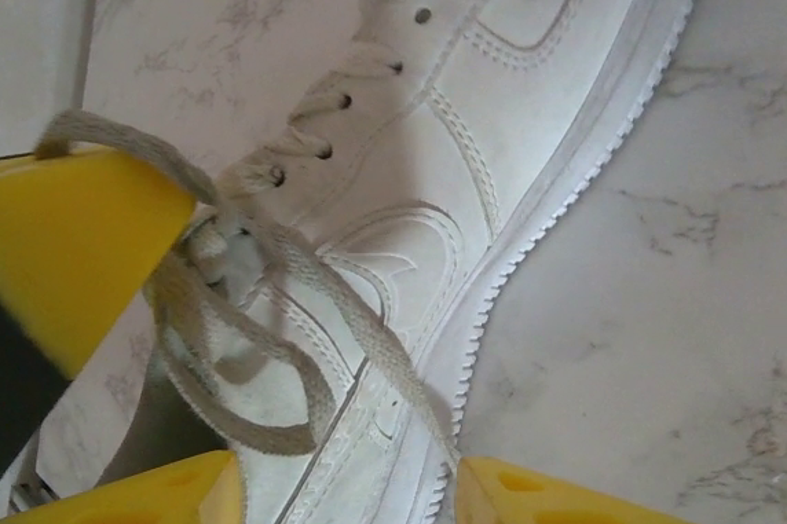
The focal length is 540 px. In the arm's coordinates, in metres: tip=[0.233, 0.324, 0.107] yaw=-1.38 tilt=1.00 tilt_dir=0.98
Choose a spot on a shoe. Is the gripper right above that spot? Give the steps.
Shoe: pixel (354, 249)
Where the gripper would land: (593, 445)
Offset right in the picture: about -0.016 m
Offset up in the picture: about 0.048 m
Picture right, in the arm's axes = (cos(yaw), sin(yaw)) = (cos(-1.38), sin(-1.38)) = (0.190, -0.982)
Picture up, in the arm's axes = (-sin(yaw), cos(yaw)) = (0.982, 0.190)
Move = offset right * picture right + offset up * picture up = -0.016 * (0.190, -0.982) + 0.048 * (0.982, 0.190) = (0.044, 0.025) m
New position = tip + move = (0.233, 0.324) + (0.044, 0.025) = (0.277, 0.349) m
Length of the move = sqrt(0.044^2 + 0.025^2) = 0.051 m
Lined up (within 0.02 m)? 0.051 >= 0.02, so no
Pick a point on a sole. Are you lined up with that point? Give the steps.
Sole: pixel (632, 73)
Where the gripper would land: (593, 445)
Offset right in the picture: about 0.028 m
Offset up in the picture: about 0.097 m
Picture right, in the arm's axes = (cos(yaw), sin(yaw)) = (cos(-1.38), sin(-1.38)) = (0.190, -0.982)
Picture up, in the arm's axes = (-sin(yaw), cos(yaw)) = (0.982, 0.190)
Move = offset right * picture right + offset up * picture up = 0.028 * (0.190, -0.982) + 0.097 * (0.982, 0.190) = (0.101, -0.009) m
New position = tip + move = (0.233, 0.324) + (0.101, -0.009) = (0.334, 0.315) m
Length of the move = sqrt(0.101^2 + (-0.009)^2) = 0.101 m
Lined up (within 0.02 m)? 0.101 >= 0.02, so no
